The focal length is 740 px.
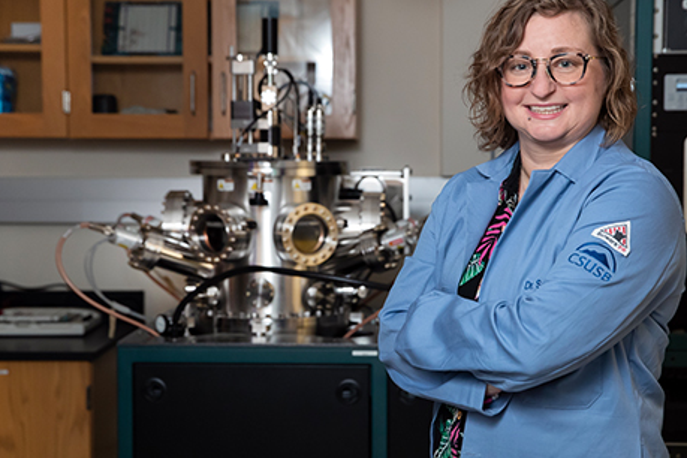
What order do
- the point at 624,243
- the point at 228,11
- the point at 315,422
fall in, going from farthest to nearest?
the point at 228,11
the point at 315,422
the point at 624,243

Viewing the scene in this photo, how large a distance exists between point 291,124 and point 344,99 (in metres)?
0.21

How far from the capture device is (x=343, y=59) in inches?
87.1

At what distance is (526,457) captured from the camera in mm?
989

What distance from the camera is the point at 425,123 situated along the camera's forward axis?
2.43 meters

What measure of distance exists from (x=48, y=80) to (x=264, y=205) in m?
0.94

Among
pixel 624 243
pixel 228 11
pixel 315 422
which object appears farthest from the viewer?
pixel 228 11

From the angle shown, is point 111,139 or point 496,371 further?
point 111,139

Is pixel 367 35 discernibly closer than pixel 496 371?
No

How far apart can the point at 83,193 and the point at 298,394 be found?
1.17 meters

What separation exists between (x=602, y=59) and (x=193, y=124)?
1.44 m

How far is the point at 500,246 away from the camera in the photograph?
1.05m

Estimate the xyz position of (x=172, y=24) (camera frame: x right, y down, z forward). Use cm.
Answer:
(-52, -62, 225)

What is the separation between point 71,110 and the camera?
2.25 meters

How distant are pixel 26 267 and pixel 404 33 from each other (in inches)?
58.1

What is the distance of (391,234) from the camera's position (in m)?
1.74

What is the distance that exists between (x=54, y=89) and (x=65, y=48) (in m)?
0.13

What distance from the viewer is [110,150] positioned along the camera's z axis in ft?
8.11

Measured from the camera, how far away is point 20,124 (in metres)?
2.27

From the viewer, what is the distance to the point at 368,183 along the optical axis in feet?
6.25

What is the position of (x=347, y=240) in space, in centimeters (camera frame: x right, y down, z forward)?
(1, 3, 176)

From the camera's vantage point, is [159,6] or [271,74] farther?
[159,6]

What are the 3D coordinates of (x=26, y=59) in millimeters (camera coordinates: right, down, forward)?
(-979, -524, 2298)
